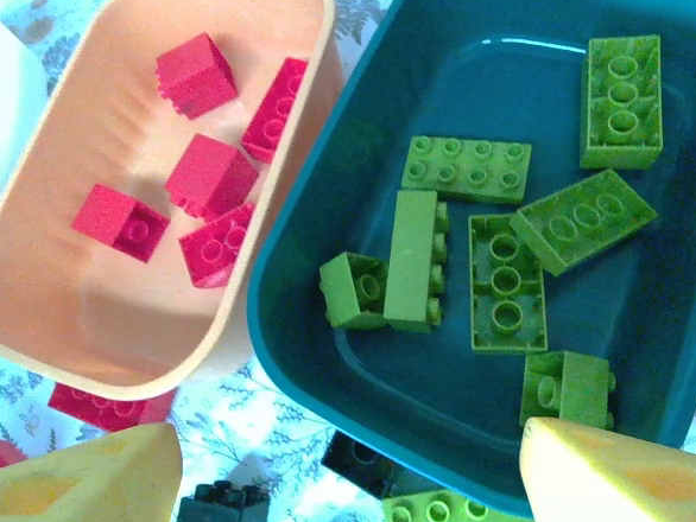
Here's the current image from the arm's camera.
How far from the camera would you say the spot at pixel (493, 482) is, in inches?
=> 6.1in
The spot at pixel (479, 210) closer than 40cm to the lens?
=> yep
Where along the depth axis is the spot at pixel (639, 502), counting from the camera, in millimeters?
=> 60mm
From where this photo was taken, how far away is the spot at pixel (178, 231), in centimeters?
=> 29.2cm
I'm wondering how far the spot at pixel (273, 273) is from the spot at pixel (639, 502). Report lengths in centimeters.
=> 16.0cm
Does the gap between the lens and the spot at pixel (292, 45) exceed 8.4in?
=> yep
